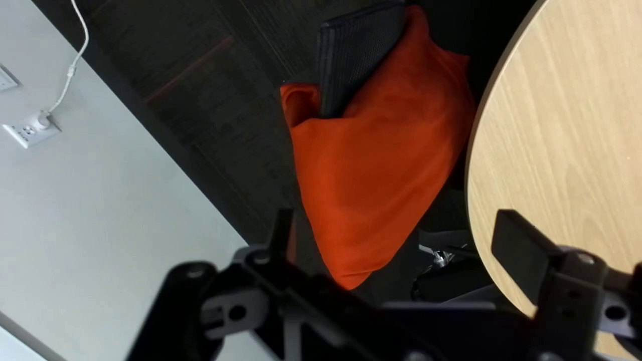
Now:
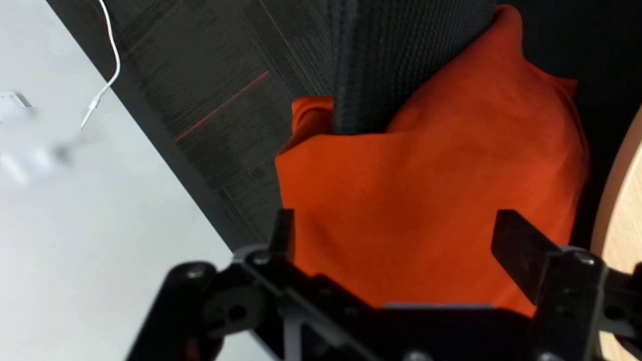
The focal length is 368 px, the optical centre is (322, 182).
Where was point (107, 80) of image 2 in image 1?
[78, 49]
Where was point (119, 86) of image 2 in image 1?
[87, 53]
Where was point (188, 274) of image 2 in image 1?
on the gripper
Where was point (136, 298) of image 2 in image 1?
[136, 239]
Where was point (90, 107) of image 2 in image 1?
[68, 75]
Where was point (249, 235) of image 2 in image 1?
[222, 184]
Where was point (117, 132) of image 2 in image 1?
[94, 96]
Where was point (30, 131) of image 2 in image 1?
[20, 100]
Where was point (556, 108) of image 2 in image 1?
[438, 89]
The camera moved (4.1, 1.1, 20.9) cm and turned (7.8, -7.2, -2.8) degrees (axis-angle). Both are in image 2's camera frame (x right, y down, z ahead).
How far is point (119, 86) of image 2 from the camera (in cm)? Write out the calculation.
Match in image 1: (87, 53)
Lens distortion: small
Without the rotation = (87, 53) rotated by (-7.8, 7.2, 2.8) degrees = (159, 104)
Shift in x = 159 - 119 = 40 px
Pixels from centre = 159 - 322 = -163 px
Depth = (focal length · move right - pixels from centre · move ahead) / shift = (368 · 4.1 - (-163) · 20.9) / 40 = (1508.8 - (-3406.7)) / 40 = 4915.5 / 40 = 122.9 cm
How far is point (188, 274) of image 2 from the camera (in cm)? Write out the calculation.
Match in image 1: it moves with the camera, so can't triangulate
Estimated depth ≈ 10.5 cm
